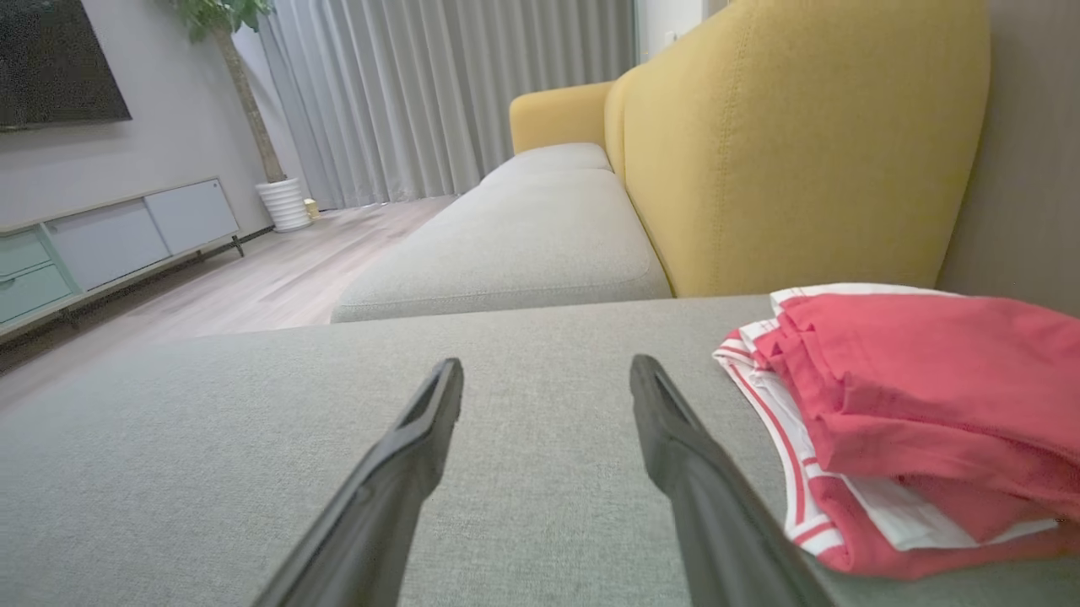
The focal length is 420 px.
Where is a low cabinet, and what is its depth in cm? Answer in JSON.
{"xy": [110, 244], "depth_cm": 187.0}
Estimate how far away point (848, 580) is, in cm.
16.8
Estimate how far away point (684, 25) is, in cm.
175.8
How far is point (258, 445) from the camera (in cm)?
28.9
